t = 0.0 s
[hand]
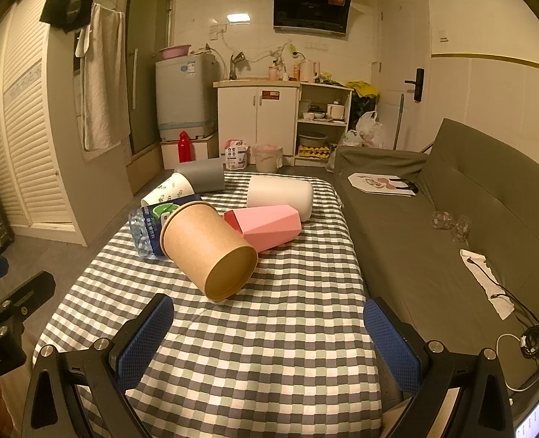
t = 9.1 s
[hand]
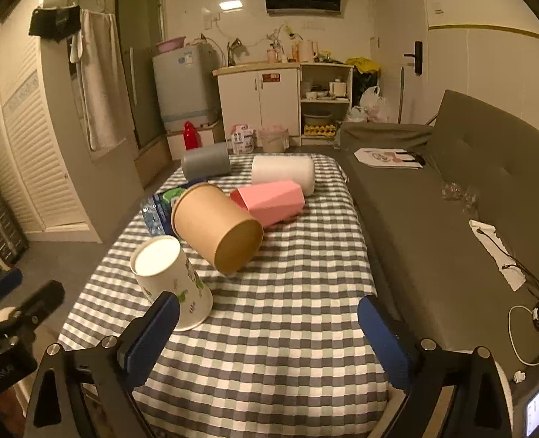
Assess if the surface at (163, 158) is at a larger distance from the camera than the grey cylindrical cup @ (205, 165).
Yes.
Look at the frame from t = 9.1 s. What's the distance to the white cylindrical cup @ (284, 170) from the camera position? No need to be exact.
Close to 36 cm.
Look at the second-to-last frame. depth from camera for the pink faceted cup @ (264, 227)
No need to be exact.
I'd say 29 cm.
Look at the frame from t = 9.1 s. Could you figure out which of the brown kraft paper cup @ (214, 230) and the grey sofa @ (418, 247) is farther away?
the grey sofa
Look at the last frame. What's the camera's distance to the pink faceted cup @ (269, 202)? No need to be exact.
It's about 30 cm away.
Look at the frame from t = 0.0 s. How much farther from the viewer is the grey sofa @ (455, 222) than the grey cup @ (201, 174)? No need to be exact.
27 cm farther.
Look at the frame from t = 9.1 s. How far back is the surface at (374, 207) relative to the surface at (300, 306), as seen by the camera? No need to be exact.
It's 51 cm deeper.
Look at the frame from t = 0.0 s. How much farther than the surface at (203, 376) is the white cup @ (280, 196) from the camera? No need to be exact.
19 cm farther.
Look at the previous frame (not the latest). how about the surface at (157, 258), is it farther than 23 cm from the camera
Yes.
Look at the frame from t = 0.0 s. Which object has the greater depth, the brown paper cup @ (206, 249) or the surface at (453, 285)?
Looks like the surface at (453, 285).
